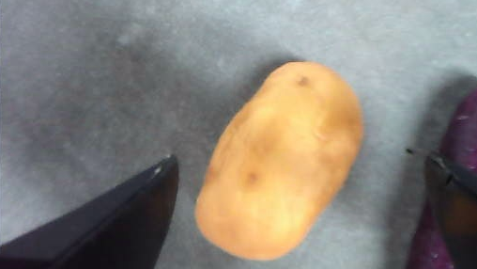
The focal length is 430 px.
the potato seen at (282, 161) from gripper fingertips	4.4 cm
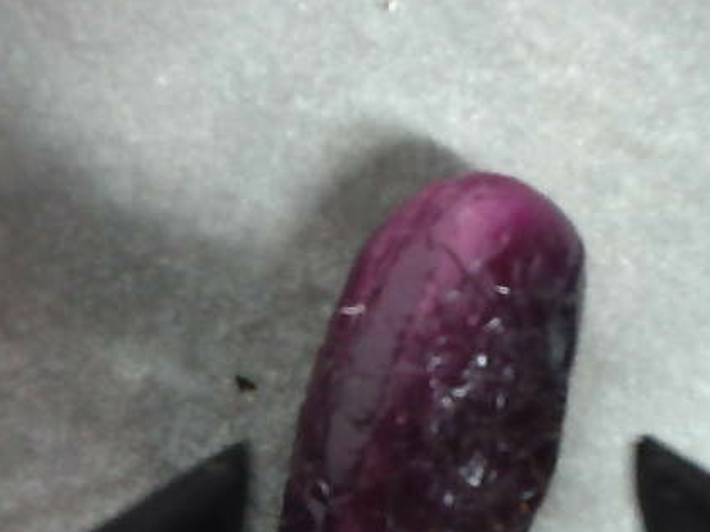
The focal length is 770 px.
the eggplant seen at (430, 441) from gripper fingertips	2.3 cm
